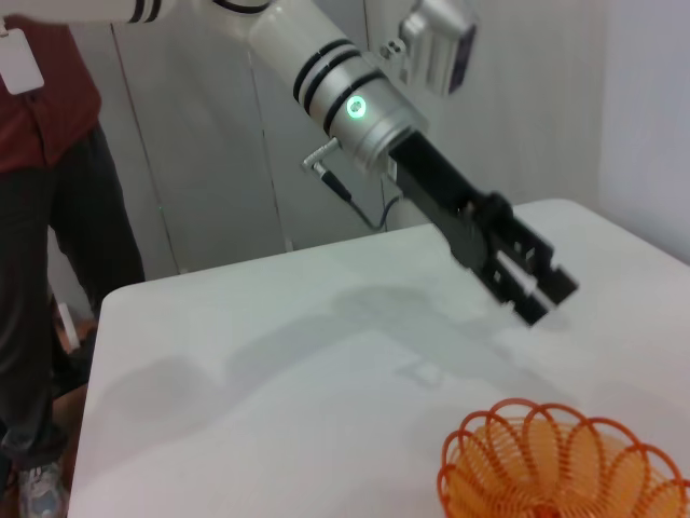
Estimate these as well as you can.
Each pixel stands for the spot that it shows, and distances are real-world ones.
Operator: how far away is the spot at pixel (604,26) from the spot at pixel (613,93)
Round it. Don't use digits.
Robot: Eight centimetres
Operator: Report the point-to-point distance between the spot at pixel (469,108) and the spot at pixel (312,412). Round it. Don't use digits.
Robot: Eighty-nine centimetres
Operator: Give me the depth of the spot at pixel (637,51). Round it. Don't use digits.
Robot: Seventy-four centimetres
Operator: Checking: how far is the spot at pixel (469,108) from my camera right now? Round it. Don't use digits.
Robot: One hundred twenty-seven centimetres
Operator: Depth reading at the spot at pixel (604,26)? Round it. Don't use digits.
Robot: Eighty centimetres
Operator: Estimate the distance between the camera and the spot at pixel (613,93). Round it. Don't use digits.
Robot: Eighty centimetres
Operator: the depth at the spot at pixel (312,412)? Round it. Don't use digits.
Robot: Fifty-three centimetres
